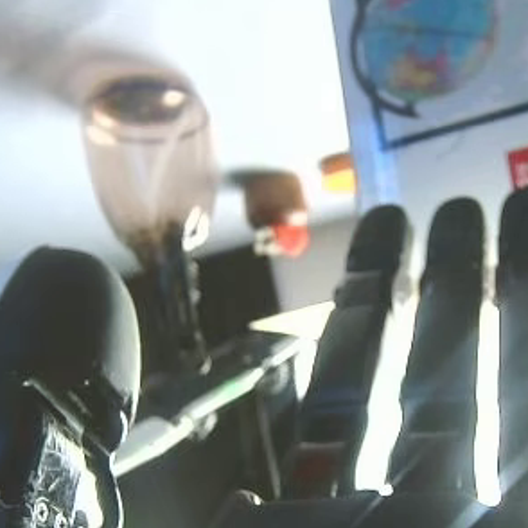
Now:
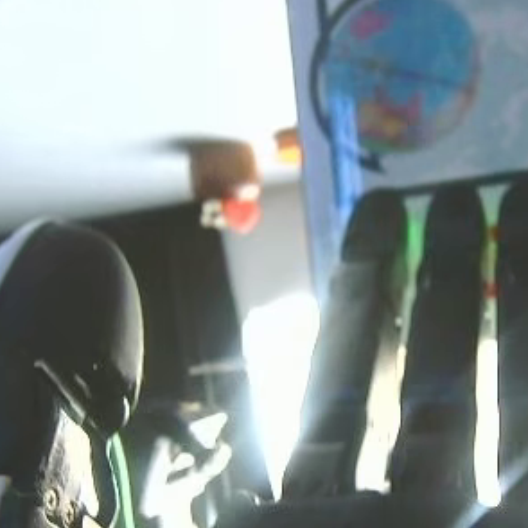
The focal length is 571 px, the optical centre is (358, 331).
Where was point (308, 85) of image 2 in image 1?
[349, 56]
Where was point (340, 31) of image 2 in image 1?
[374, 6]
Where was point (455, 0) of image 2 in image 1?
out of view
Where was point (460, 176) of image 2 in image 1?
[486, 113]
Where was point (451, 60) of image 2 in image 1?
[473, 15]
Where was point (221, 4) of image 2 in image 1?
[270, 21]
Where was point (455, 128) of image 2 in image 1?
[480, 71]
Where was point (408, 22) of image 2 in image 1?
out of view
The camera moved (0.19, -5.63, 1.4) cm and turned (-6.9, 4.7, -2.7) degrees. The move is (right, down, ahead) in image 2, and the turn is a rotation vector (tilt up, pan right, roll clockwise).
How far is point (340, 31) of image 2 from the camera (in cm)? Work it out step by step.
In image 1: (374, 6)
Lens distortion: too large to triangulate
Depth ≈ 20.6 cm
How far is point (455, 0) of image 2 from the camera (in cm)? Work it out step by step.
In image 1: out of view, so can't triangulate
Depth ≈ 19.6 cm
